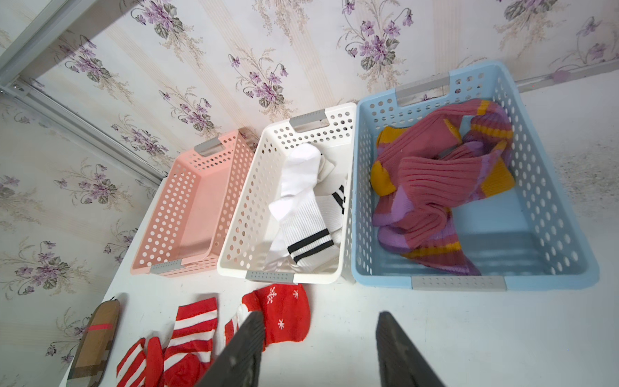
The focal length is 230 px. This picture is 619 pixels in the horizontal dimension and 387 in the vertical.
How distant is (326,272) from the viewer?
13.76 inches

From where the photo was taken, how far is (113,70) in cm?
51.4

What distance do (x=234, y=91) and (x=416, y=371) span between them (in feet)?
1.824

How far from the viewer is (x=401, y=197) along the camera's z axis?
29.6 centimetres

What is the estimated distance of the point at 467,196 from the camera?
0.973ft

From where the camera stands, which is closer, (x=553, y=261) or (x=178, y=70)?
(x=553, y=261)

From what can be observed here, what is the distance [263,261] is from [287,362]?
0.157 metres

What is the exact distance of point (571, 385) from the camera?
0.214m

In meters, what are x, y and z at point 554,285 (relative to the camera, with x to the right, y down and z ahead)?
(0.206, 0.072, 0.192)

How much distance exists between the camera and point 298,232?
1.165 feet

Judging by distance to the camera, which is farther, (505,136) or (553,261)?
(505,136)

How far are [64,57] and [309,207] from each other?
0.600 meters

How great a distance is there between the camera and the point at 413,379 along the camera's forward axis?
62mm

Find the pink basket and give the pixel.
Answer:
(168, 267)

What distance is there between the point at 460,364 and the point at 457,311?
0.168 feet

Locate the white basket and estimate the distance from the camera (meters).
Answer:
(269, 276), 0.319 meters

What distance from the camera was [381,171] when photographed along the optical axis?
0.370 metres

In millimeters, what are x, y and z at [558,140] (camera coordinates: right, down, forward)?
(348, -68, 316)

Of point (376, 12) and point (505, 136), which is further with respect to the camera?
point (376, 12)

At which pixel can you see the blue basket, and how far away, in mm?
[458, 282], 221 mm
